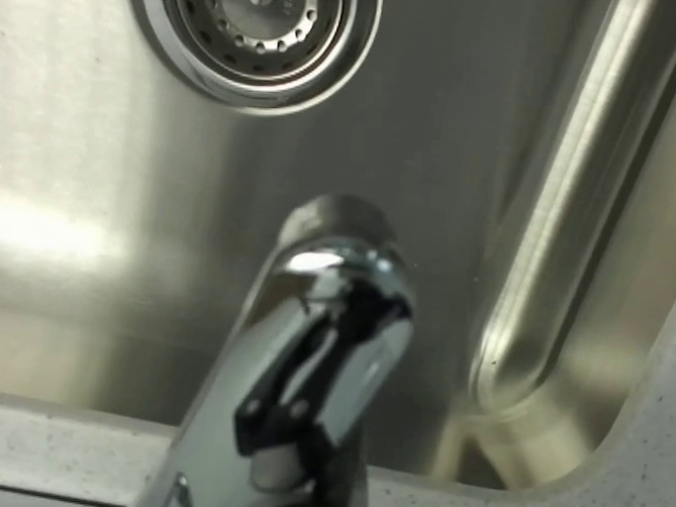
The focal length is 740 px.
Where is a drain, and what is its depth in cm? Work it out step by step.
Pixel: (264, 42)
Endpoints: (156, 47), (368, 47)
Span in pixels = 368 - 156 = 212 px
True span ≈ 10.5 cm
Depth = focal length * true span / span in pixels = 740 * 10.5 / 212 = 36.7 cm
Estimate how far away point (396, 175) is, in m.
0.404
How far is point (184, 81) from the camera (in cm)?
37.6
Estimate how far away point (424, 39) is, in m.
0.379
